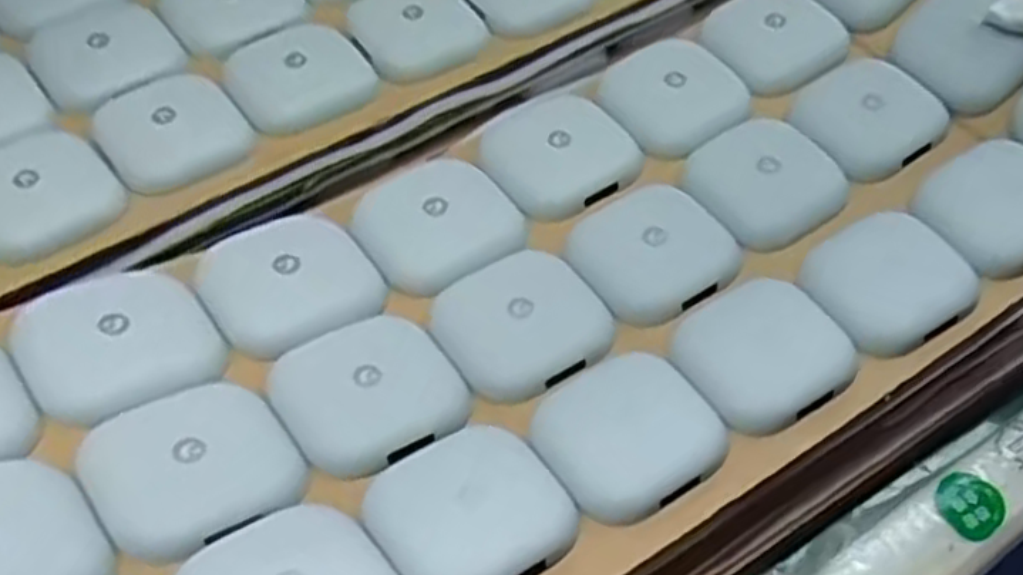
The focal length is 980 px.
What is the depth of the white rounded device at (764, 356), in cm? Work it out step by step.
Opposite edges: (714, 297), (814, 408)
True size: about 6.2 cm
Size in pixels = sqrt((814 - 714)^2 + (408 - 297)^2) = 149 px
Depth = focal length * true size / size in pixels = 980 * 6.2 / 149 = 40.8 cm
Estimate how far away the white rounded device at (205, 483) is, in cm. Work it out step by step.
Opposite edges: (97, 515), (278, 421)
True size: about 7.1 cm
Size in pixels = sqrt((278 - 97)^2 + (515 - 421)^2) = 204 px
Depth = focal length * true size / size in pixels = 980 * 7.1 / 204 = 34.1 cm
